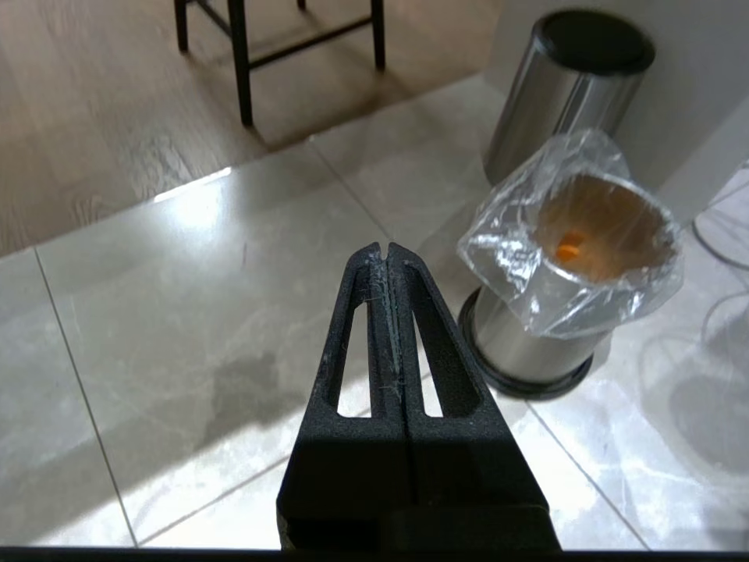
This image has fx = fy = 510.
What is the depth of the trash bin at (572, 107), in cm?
92.0
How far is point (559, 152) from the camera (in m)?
0.666
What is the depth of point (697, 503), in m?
0.760
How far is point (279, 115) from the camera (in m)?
1.274
